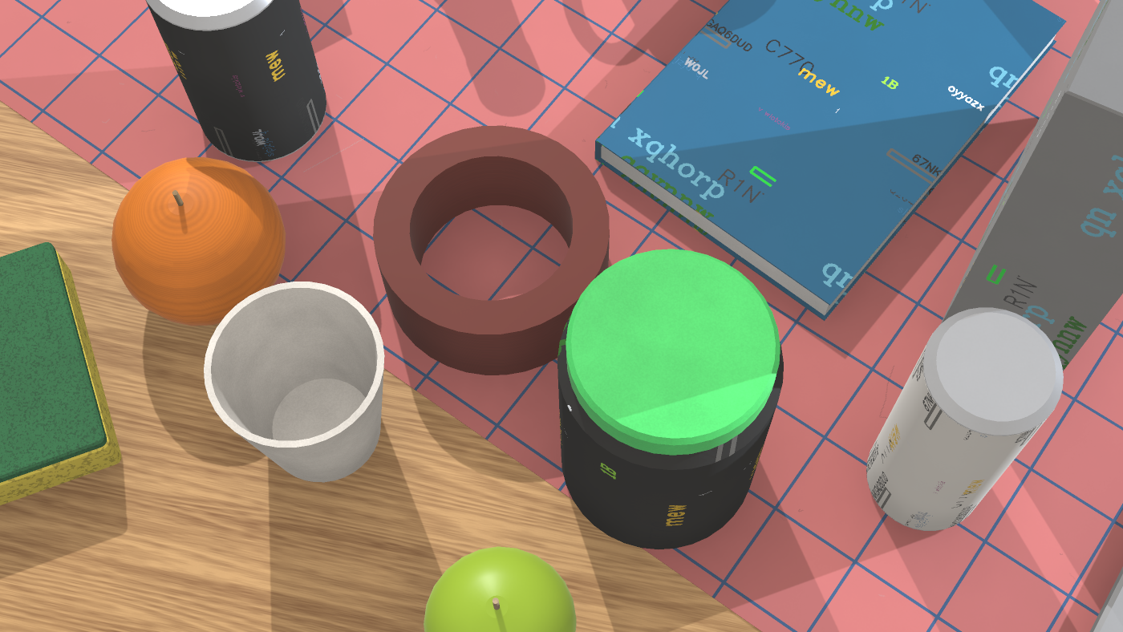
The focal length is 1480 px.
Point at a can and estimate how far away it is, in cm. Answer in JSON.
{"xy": [963, 417], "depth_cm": 55.7}
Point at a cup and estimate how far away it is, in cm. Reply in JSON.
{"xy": [300, 378], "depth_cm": 70.1}
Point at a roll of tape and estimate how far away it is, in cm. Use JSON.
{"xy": [468, 185], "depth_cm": 72.5}
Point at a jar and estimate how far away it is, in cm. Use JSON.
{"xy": [666, 396], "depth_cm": 55.7}
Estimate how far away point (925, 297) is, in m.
0.724
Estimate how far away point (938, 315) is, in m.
0.720
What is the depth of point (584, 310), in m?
0.572
